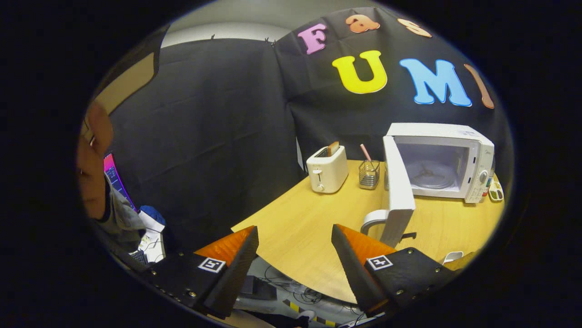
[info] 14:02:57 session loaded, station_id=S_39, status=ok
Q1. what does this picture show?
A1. a fisheye view of a robot gripper in front of a wooden table with a white toaster, a pen holder and a microwave with its door open.

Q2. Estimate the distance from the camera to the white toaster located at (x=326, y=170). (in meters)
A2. 0.572 metres

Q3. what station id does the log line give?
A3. the station id is S_39.

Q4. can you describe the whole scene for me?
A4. a gripper with two orange and black fingers points at a light wooden table holding a white toaster, a dark holder with something sticking out of it, and a white microwave with its door open. black fabric hangs behind the table with big colourful letters on it. part of a person's hand can be seen at the left edge.

